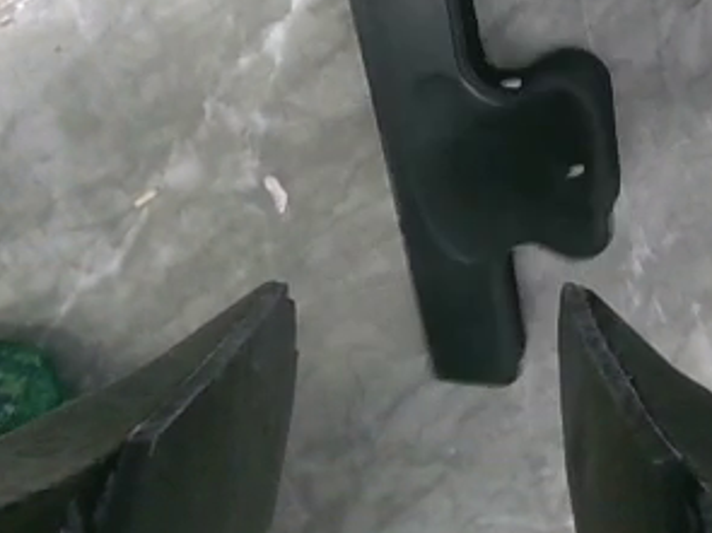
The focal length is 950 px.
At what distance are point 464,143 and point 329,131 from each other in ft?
0.098

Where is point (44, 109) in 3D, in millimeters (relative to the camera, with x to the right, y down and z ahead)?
(-63, -32, 198)

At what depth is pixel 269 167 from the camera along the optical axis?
0.645 feet

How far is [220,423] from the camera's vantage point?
0.108 meters

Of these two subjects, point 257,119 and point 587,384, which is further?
point 257,119

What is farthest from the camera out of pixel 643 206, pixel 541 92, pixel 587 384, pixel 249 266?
pixel 249 266

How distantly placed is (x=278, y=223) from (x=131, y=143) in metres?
0.034

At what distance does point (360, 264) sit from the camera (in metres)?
0.204

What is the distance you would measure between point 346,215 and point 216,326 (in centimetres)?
7.7

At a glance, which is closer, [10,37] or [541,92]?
[541,92]

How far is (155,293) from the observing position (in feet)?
0.705

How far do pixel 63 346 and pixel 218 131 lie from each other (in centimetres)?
6.6

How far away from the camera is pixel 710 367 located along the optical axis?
203 millimetres

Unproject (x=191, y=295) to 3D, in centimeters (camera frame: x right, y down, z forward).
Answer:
(-3.5, 0.6, 21.4)

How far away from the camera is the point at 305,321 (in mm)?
213

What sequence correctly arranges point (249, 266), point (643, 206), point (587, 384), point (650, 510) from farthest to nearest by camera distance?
point (249, 266), point (643, 206), point (587, 384), point (650, 510)

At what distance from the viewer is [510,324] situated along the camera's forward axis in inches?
7.66

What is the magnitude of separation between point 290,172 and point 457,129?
1.53 inches

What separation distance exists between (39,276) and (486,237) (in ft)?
0.329

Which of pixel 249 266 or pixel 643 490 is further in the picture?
pixel 249 266

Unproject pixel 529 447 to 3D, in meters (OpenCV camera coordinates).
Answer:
(0.040, 0.041, 0.220)

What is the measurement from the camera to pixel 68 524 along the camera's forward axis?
0.069 meters

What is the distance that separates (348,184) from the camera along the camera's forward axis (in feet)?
0.642
